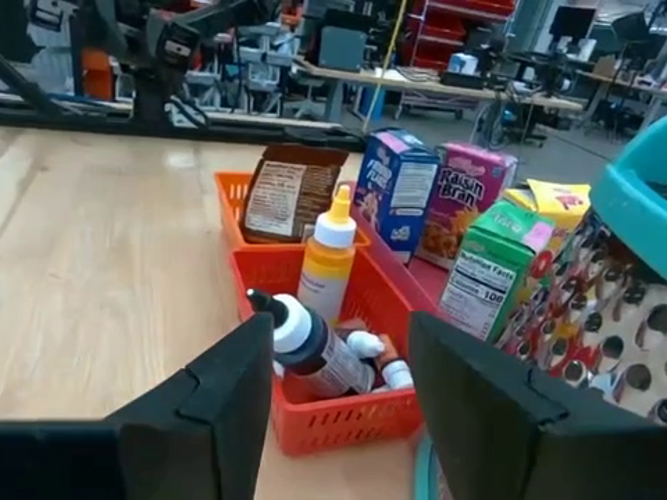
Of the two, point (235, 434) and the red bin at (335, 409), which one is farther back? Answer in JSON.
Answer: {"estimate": "red bin at (335, 409)"}
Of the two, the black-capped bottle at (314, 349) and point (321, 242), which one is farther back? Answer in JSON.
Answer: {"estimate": "point (321, 242)"}
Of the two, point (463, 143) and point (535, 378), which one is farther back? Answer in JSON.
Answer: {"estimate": "point (463, 143)"}
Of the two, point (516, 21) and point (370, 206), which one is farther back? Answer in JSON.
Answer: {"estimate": "point (516, 21)"}
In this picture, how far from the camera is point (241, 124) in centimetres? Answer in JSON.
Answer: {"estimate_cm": 76.3}
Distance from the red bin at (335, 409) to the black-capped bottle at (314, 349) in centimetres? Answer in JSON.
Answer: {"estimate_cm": 3.2}
